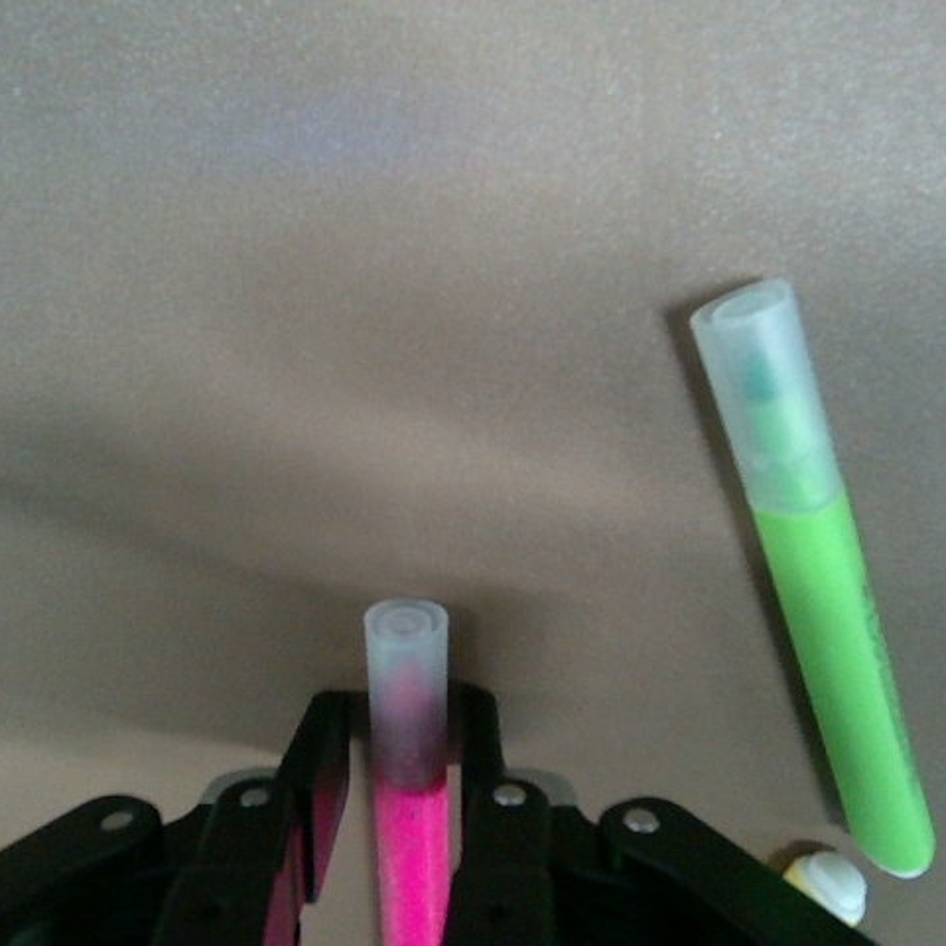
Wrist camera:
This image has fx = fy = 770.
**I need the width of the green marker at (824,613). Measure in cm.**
That'd be about 1.5 centimeters.

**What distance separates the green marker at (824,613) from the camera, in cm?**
Its depth is about 13.6 centimeters.

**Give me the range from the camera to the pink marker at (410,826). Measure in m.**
Roughly 0.154 meters.

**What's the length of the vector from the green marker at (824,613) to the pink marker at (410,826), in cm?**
The distance is about 9.0 centimeters.

